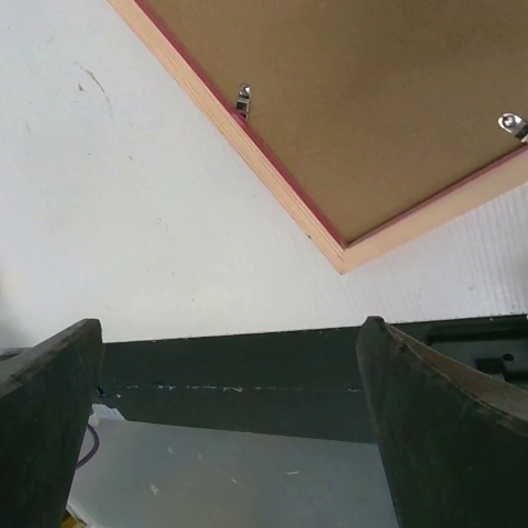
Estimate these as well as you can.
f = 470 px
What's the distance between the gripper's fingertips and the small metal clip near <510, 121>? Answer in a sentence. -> The gap between the jaw tips and the small metal clip near <510, 121> is about 7.2 inches.
